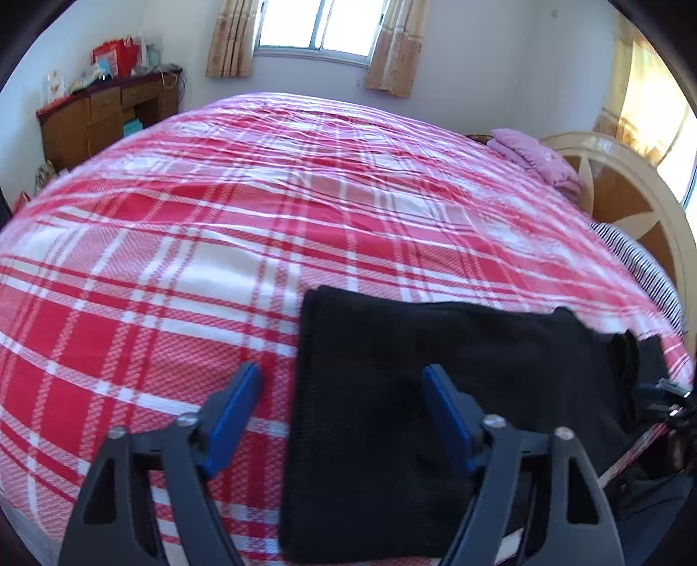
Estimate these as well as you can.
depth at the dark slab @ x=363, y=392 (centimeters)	11
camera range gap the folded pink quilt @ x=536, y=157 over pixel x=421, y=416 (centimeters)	85
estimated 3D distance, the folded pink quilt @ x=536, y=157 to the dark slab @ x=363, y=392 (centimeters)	152
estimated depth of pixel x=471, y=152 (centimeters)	81
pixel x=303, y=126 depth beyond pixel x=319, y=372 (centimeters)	36
